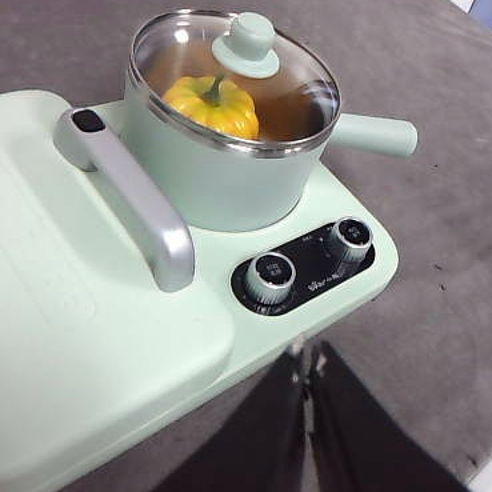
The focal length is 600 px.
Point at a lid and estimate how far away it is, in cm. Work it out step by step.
Pixel: (223, 76)
Edges: (129, 74), (335, 86)
Size in the image = sqrt((335 - 129)^2 + (86 - 74)^2) = 206 px
Real size: about 15.5 cm
Distance from the camera = focal length * real size / size in the image = 600 * 15.5 / 206 = 45.1 cm
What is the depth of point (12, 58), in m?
0.589
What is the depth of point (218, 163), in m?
0.399
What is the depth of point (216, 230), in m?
0.450
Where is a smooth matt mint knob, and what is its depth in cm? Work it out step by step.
Pixel: (243, 51)
Edges: (229, 28), (277, 70)
Size in the image = sqrt((277 - 229)^2 + (70 - 28)^2) = 64 px
Real size: about 4.3 cm
Distance from the camera = focal length * real size / size in the image = 600 * 4.3 / 64 = 40.3 cm
